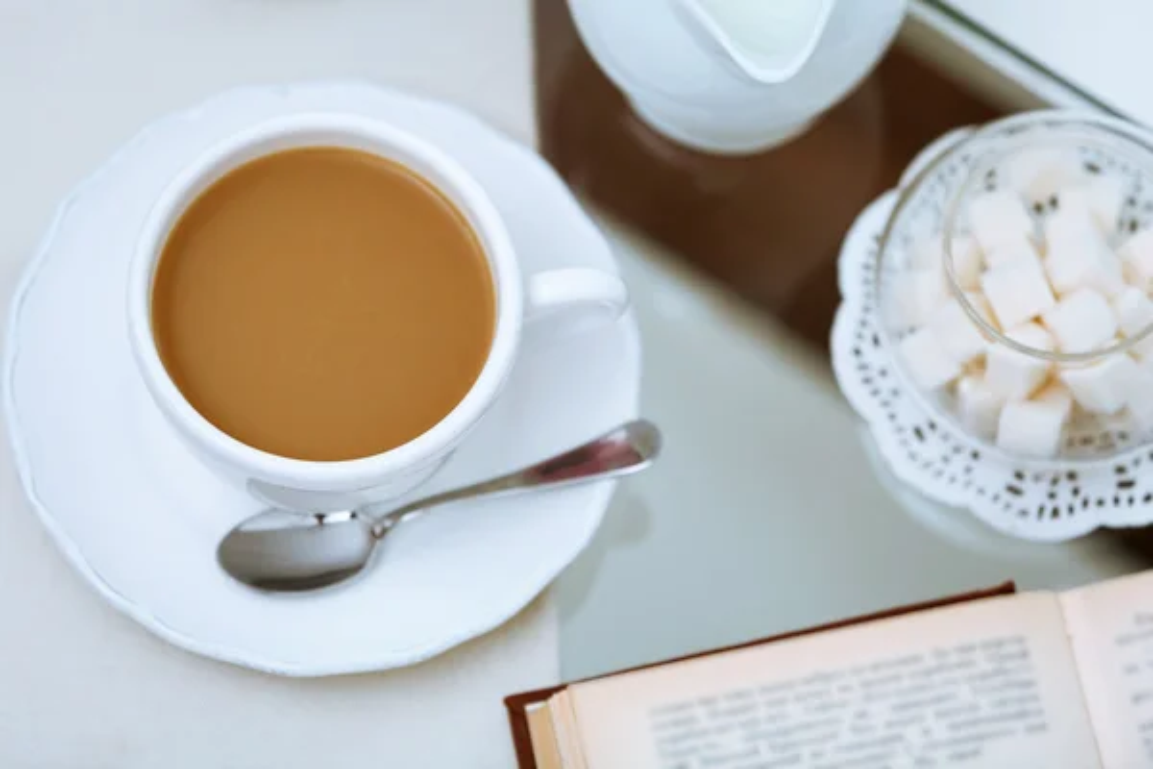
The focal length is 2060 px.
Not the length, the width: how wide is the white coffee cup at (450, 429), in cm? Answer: 9.3
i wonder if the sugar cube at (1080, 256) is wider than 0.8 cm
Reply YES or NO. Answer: YES.
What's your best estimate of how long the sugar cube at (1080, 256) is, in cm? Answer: 2.6
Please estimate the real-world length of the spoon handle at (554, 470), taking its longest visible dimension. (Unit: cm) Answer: 7.7
